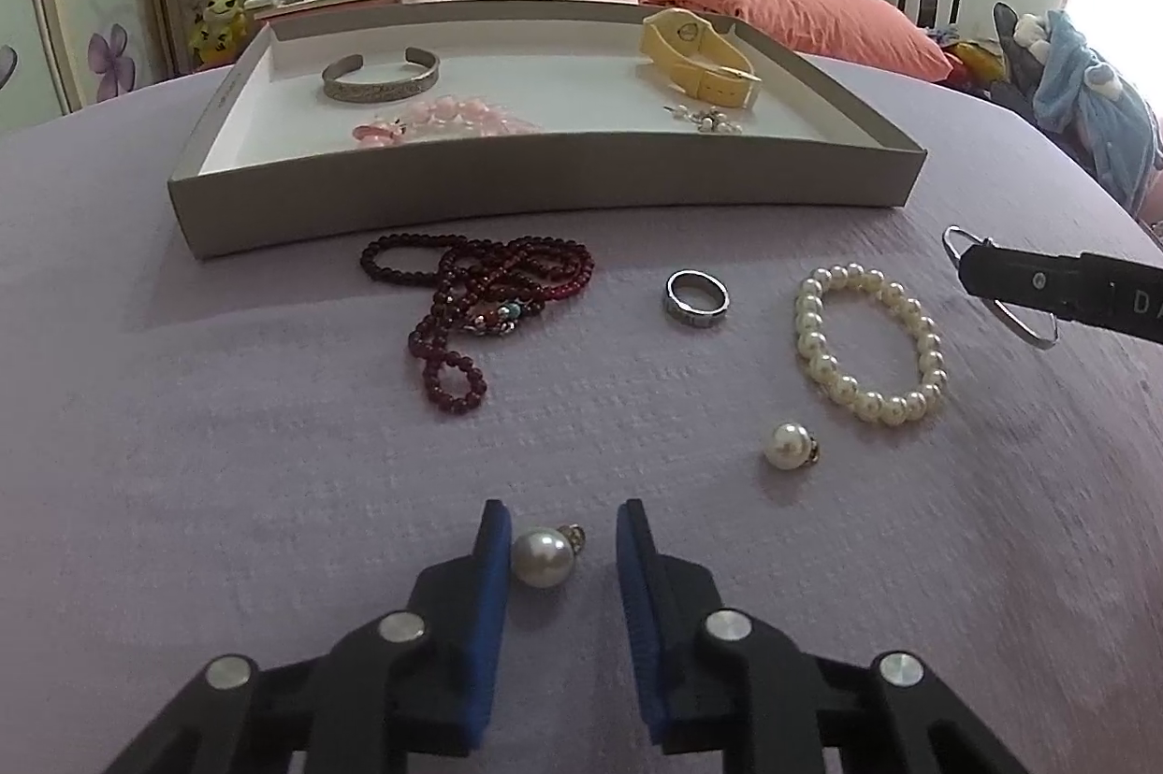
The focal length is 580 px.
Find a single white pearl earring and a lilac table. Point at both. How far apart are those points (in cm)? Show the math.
Single white pearl earring: at (543, 557), depth ≈ 11.8 cm
Lilac table: at (100, 424), depth ≈ 13.1 cm
Gap in the image plane ≈ 13.8 cm
Depth gap = 13.1 - 11.8 = 1.3 cm
Straight-line distance = √(gap in the image plane² + depth gap²) = √(13.8² + 1.3²) = 13.9 cm
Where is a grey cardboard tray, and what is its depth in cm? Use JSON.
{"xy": [549, 181], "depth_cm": 19.5}
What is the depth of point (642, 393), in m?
0.160
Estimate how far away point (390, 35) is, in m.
0.301
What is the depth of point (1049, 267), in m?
0.131
